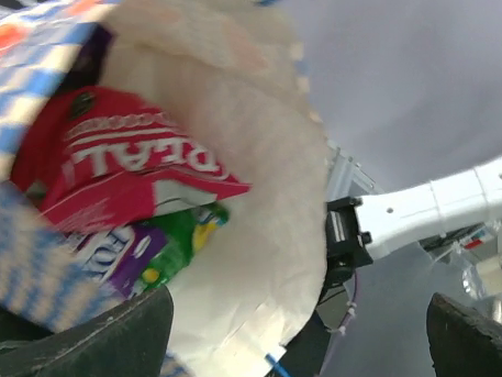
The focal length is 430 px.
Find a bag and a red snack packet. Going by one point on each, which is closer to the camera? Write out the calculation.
Bag: pixel (257, 279), depth: about 45.9 cm
Red snack packet: pixel (113, 164), depth: about 34.8 cm
Comparison: 34.8 < 45.9
Closer: red snack packet
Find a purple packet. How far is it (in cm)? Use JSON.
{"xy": [115, 255], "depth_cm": 39.0}
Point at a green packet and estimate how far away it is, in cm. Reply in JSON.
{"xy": [189, 228], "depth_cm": 46.4}
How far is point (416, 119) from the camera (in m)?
0.689
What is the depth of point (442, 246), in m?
0.770
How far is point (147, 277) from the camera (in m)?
0.420
